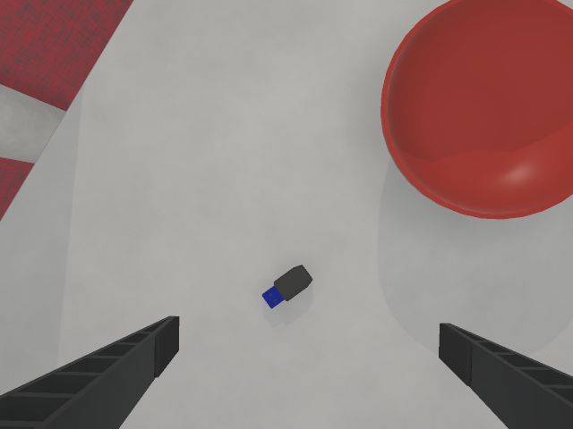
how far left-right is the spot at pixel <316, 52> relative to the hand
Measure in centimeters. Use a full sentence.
The lateral shift required before the jaws line up with the spot at pixel <316, 52> is 1.1 centimeters right.
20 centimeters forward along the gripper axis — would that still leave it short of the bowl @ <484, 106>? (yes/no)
No.
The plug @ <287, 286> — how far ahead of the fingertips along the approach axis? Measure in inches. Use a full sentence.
To be level with the plug @ <287, 286>, the gripper must still advance 3.7 inches.
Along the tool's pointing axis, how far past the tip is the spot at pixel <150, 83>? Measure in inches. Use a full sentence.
The remaining forward travel before the fingers are even with the spot at pixel <150, 83> is 4.4 inches.
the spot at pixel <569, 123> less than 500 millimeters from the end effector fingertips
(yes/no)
Yes.
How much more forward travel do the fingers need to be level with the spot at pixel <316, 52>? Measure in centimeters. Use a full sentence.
Moving straight along its axis, the tool tip reaches the level of the spot at pixel <316, 52> after 10.4 centimeters.
